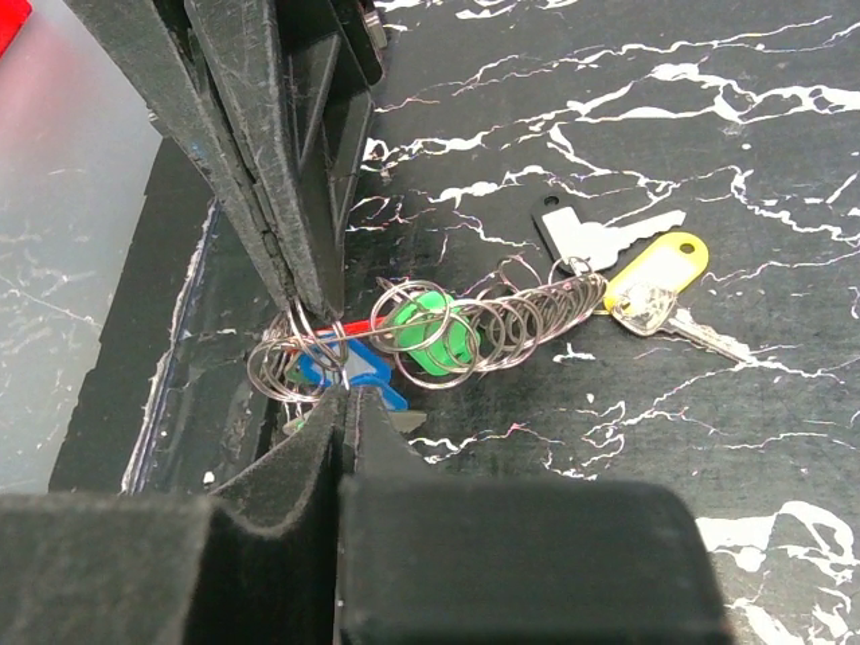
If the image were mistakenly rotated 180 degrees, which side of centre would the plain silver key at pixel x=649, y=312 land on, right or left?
left
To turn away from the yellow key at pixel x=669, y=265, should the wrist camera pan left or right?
left
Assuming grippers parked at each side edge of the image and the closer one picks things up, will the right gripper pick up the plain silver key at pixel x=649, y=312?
yes
